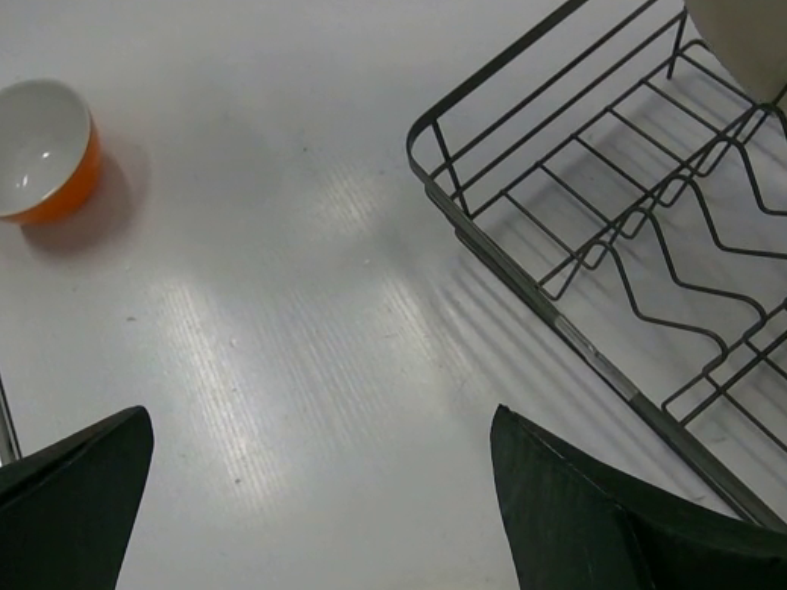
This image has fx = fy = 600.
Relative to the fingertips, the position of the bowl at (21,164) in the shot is higher.
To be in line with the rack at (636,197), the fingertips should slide 19.2 cm to the right.
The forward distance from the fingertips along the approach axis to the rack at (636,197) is 23.6 cm.
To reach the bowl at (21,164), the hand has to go left.
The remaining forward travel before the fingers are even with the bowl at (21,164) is 33.2 cm.
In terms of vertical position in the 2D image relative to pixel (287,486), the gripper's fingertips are further up.
